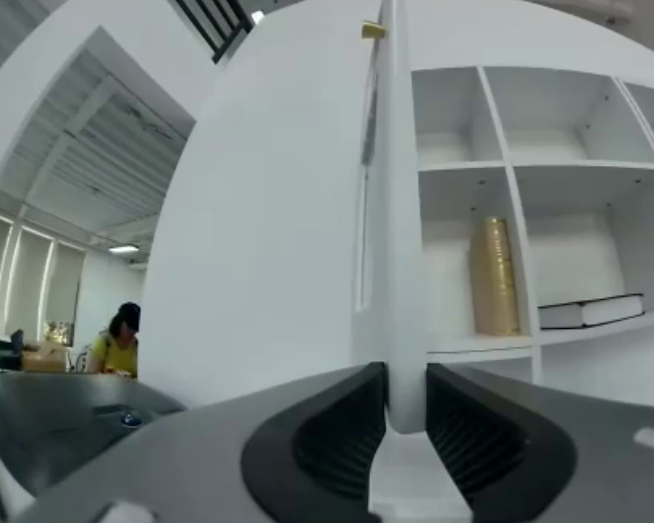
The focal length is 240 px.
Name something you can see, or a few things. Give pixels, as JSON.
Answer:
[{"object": "door", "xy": [394, 167]}]

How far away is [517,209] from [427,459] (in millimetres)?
604

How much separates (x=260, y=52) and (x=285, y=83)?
1.805 feet

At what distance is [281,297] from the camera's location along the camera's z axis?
72.7cm

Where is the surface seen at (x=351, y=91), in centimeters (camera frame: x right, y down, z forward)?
(5.9, -65.5, 82.8)

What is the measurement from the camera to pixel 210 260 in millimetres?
897

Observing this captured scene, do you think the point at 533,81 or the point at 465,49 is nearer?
the point at 533,81

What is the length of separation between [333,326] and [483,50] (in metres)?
1.146

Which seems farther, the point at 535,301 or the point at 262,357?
the point at 262,357

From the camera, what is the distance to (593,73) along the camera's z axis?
0.885 ft

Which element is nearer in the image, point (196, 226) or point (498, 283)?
point (498, 283)

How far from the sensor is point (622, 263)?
0.332 meters

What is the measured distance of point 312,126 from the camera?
852 millimetres

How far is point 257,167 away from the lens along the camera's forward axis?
3.003 ft

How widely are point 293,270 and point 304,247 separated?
73mm

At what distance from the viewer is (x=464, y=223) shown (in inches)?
21.61

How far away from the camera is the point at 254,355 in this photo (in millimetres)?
724

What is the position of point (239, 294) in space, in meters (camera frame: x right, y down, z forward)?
(-0.280, 0.105, 0.799)
